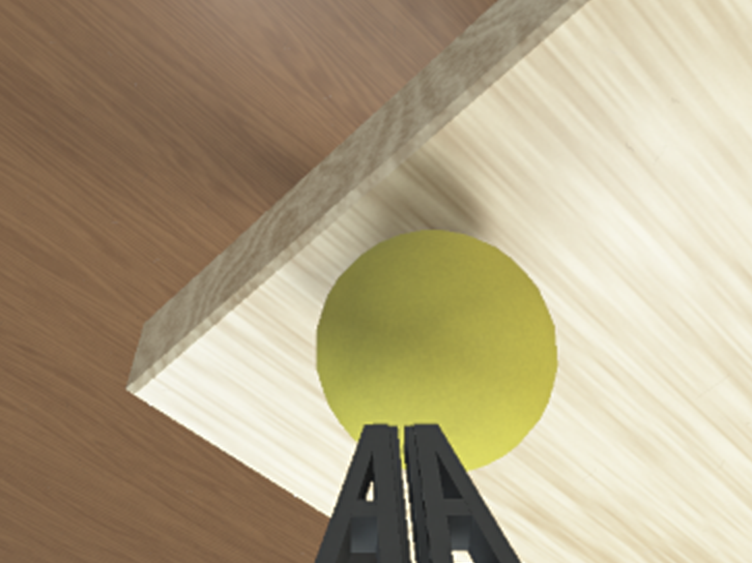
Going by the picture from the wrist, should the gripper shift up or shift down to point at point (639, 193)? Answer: up
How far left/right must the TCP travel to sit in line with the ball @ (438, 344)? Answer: 0.7 cm right
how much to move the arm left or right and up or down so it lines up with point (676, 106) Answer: 5.9 cm right, then 3.2 cm up
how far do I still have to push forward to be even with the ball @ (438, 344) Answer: approx. 1.5 cm
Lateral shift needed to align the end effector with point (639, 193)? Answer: 5.6 cm right
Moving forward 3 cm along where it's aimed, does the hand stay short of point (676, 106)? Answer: yep
